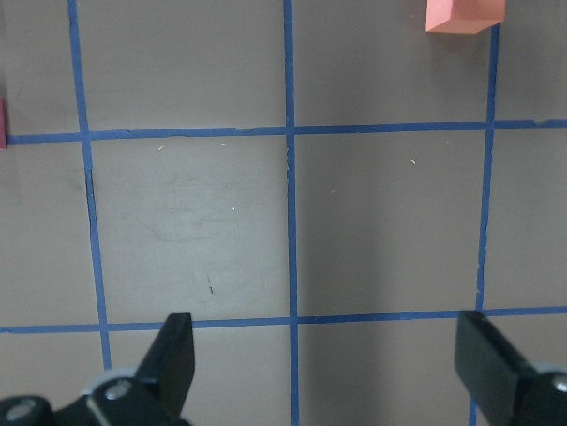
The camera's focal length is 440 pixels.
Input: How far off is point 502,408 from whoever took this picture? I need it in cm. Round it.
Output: approx. 11 cm
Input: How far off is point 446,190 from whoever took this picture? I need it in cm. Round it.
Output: approx. 54 cm
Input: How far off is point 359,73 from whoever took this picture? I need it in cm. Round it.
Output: approx. 51 cm
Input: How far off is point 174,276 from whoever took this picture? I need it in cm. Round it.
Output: approx. 55 cm
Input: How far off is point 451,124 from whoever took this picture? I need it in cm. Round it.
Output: approx. 52 cm
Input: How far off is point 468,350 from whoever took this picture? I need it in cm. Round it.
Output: approx. 13 cm
